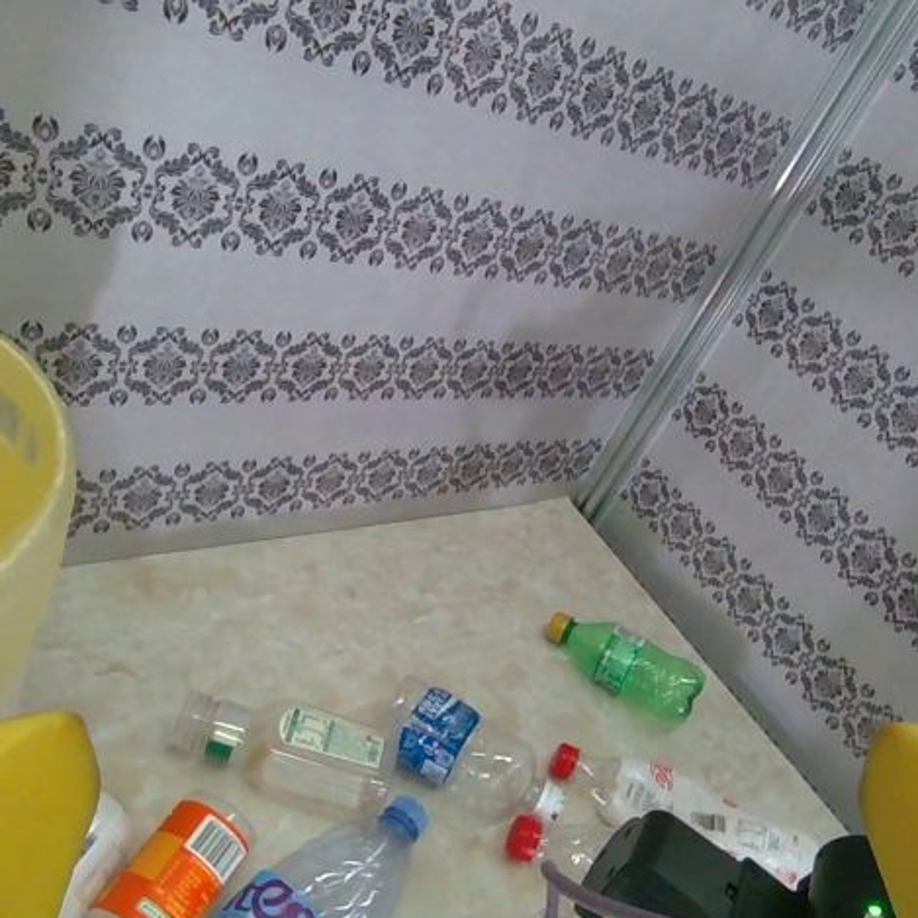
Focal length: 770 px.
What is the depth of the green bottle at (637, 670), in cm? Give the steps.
Physical size ≈ 15.8 cm
Endpoints: (549, 624), (693, 699)
Size in the image = √((693 - 549)² + (699 - 624)²) = 162 px
Depth = focal length · physical size / size in the image = 770 · 15.8 / 162 = 75.1 cm
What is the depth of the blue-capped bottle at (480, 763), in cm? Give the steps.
Physical size ≈ 15.4 cm
Endpoints: (392, 710), (559, 811)
Size in the image = √((559 - 392)² + (811 - 710)²) = 195 px
Depth = focal length · physical size / size in the image = 770 · 15.4 / 195 = 60.8 cm
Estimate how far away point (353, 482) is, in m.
0.78
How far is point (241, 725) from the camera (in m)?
0.56
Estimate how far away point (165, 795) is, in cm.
53.9
